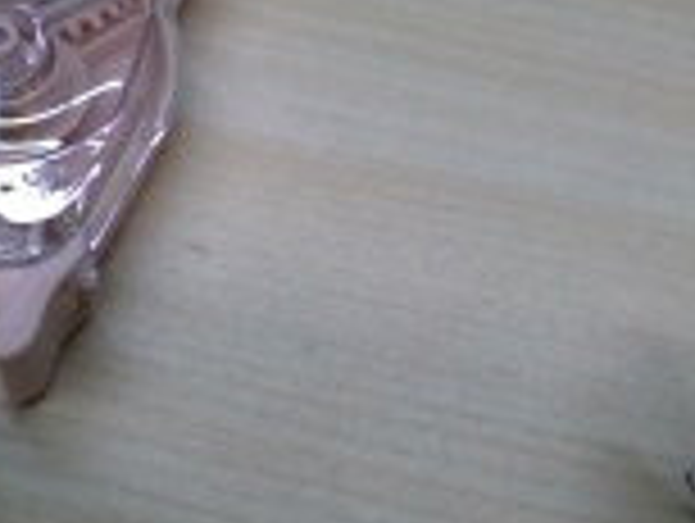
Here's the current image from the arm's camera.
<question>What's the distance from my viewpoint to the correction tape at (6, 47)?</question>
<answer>0.112 meters.</answer>
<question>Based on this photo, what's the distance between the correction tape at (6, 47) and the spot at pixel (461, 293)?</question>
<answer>0.060 meters.</answer>
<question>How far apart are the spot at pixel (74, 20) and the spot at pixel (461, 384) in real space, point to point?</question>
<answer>0.062 meters.</answer>
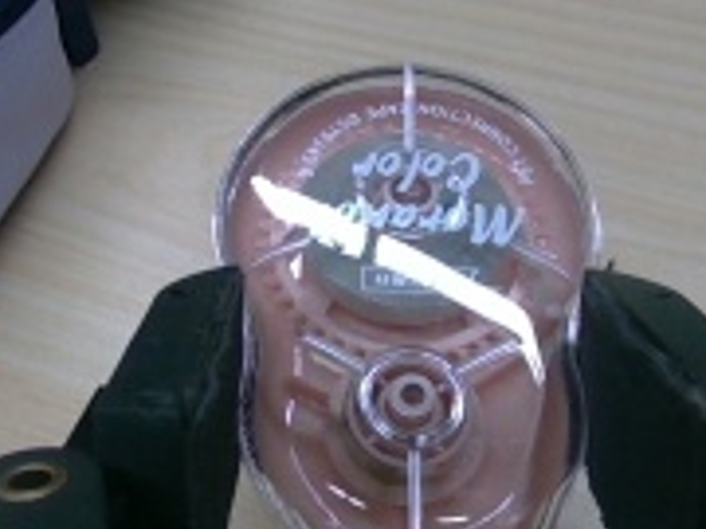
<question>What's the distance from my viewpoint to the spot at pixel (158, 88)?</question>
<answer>0.216 meters.</answer>
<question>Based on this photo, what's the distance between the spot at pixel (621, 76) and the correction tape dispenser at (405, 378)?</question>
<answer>0.160 meters.</answer>
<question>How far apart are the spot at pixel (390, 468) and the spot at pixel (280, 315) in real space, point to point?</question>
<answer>0.021 meters.</answer>
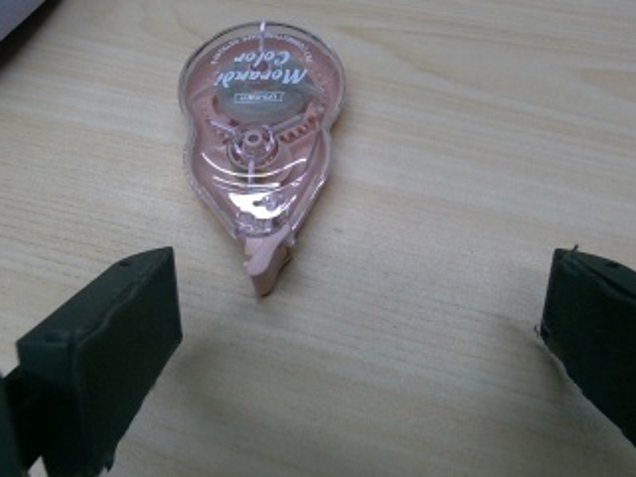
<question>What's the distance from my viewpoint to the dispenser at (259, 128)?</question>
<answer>0.121 meters.</answer>
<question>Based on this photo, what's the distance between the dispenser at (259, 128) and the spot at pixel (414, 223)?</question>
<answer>0.051 meters.</answer>
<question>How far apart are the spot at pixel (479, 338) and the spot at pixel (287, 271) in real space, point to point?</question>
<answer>0.051 meters.</answer>
